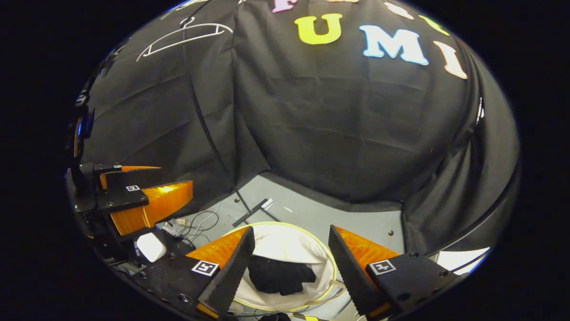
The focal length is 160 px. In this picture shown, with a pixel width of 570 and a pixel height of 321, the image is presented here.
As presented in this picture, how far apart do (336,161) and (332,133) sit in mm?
191

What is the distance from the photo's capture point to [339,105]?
693 mm

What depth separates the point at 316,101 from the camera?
0.734m

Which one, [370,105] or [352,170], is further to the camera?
[352,170]

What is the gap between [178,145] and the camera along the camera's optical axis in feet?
2.434

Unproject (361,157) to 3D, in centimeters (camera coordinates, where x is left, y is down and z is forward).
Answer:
(-42.1, -1.9, 76.7)

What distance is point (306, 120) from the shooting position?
812mm

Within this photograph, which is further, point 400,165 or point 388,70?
point 400,165

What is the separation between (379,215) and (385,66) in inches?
37.79

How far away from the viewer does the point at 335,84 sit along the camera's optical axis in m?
0.643

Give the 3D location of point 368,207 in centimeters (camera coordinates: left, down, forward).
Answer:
(-53.2, 33.4, 82.8)

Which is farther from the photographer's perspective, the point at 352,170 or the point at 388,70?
the point at 352,170

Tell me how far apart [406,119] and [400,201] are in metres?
0.638

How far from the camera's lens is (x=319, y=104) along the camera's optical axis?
73.7cm

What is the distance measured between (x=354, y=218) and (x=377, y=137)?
1.765 feet

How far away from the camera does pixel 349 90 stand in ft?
2.060

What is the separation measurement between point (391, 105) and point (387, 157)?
1.054ft

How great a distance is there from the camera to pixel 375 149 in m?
0.710

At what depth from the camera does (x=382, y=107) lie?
0.595 meters

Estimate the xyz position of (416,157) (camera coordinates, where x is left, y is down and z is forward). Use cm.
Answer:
(-71.4, -2.8, 61.1)

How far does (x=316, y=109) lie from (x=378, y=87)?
35.6cm
